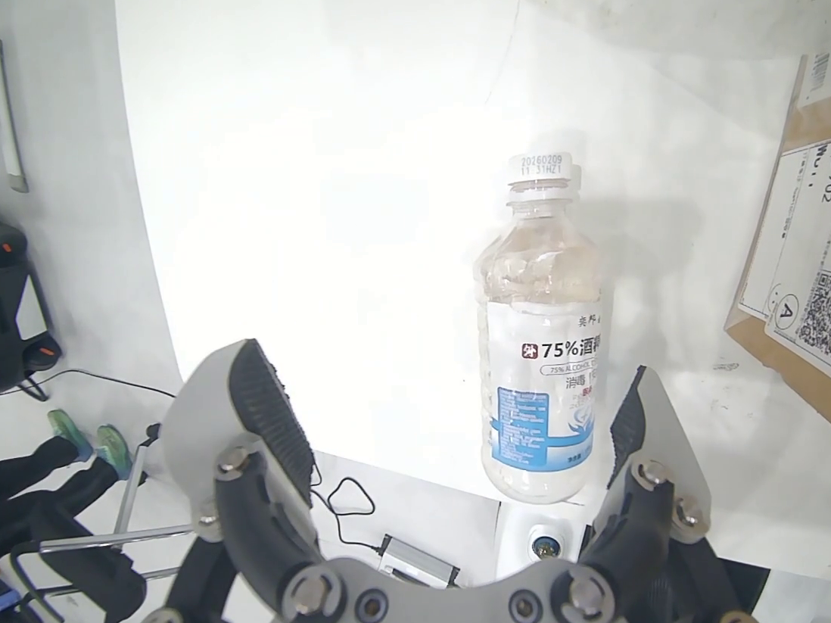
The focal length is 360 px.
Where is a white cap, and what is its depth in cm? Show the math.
Location: (544, 181)
Edges: (540, 153), (542, 199)
Size in pixels = √((542 - 540)² + (199 - 153)²) = 46 px
Physical size ≈ 1.6 cm
Distance = focal length × physical size / size in pixels = 360 × 1.6 / 46 = 12.5 cm
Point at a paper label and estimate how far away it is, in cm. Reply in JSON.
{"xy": [544, 350], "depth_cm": 13.2}
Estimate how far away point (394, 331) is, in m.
0.255
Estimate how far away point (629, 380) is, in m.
0.226
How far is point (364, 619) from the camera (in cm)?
5.7
